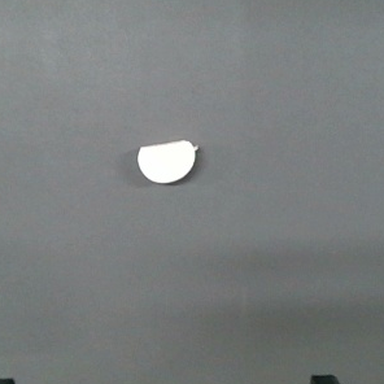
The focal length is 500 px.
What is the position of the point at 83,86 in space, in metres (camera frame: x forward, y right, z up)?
(0.567, -0.120, 0.117)

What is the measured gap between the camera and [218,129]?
0.58 m

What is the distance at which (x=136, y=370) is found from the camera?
24.27 inches

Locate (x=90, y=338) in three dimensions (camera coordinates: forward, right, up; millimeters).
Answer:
(609, -125, -179)

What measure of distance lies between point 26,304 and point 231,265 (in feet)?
0.82

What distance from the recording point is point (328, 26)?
564 mm

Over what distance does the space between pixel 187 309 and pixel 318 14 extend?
14.59 inches

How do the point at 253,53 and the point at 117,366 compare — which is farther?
the point at 117,366

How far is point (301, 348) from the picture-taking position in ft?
2.03

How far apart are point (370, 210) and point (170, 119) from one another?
25.9 centimetres

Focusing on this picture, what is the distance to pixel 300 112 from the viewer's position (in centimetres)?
57.7

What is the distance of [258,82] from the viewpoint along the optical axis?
0.57 meters

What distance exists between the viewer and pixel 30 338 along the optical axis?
607mm

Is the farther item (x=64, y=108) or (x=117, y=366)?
(x=117, y=366)

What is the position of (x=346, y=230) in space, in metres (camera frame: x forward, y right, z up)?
(0.598, 0.185, -0.046)

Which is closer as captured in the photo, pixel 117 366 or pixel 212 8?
pixel 212 8

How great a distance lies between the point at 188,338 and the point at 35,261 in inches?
8.14

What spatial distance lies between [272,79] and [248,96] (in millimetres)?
33

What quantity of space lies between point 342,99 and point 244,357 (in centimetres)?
33.2

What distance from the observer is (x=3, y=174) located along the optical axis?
0.58 meters

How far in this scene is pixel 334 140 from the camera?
1.910 feet
